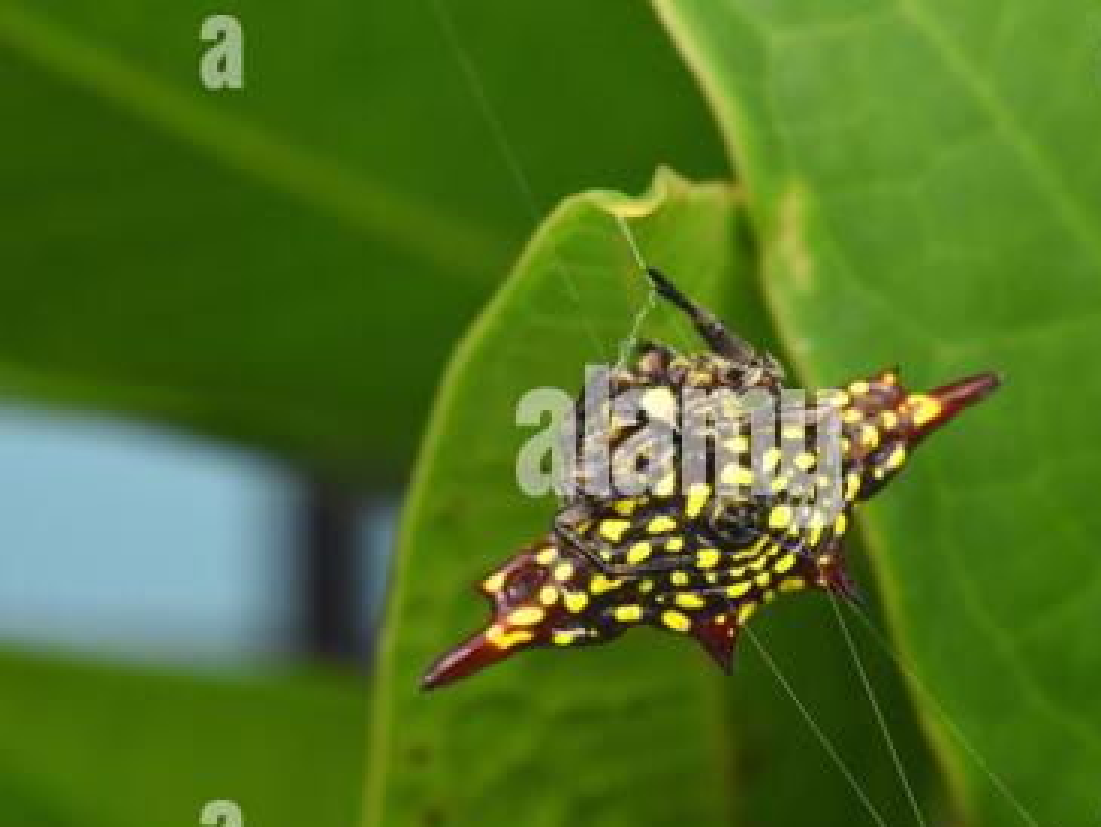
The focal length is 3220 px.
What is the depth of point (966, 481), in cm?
7.7
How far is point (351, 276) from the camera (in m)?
0.091
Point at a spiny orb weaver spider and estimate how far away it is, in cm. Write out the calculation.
Location: (707, 517)
Edges: (423, 680), (996, 378)
Apparent size = √((996 - 423)² + (680 - 378)²) = 648 px
True size ≈ 1.5 cm
Distance = focal length × true size / apparent size = 3220 × 1.5 / 648 = 7.5 cm
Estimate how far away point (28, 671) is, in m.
0.103
